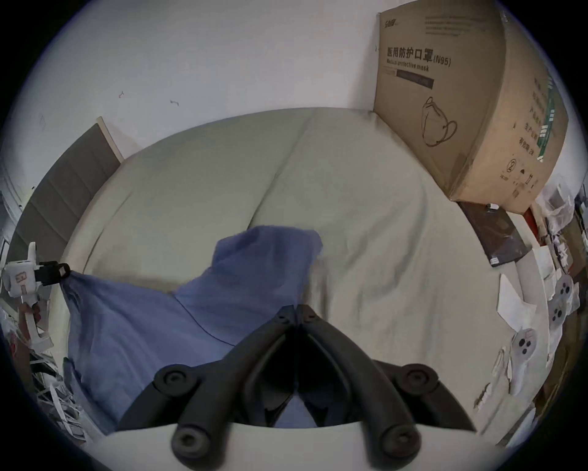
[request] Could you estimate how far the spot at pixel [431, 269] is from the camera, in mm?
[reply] 197
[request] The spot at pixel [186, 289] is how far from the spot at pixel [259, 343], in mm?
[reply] 174
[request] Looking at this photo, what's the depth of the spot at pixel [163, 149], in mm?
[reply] 561
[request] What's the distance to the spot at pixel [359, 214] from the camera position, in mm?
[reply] 260
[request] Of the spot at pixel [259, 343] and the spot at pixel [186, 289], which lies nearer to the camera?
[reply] spot at pixel [259, 343]
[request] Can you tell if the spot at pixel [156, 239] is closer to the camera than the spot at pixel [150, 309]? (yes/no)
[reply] no
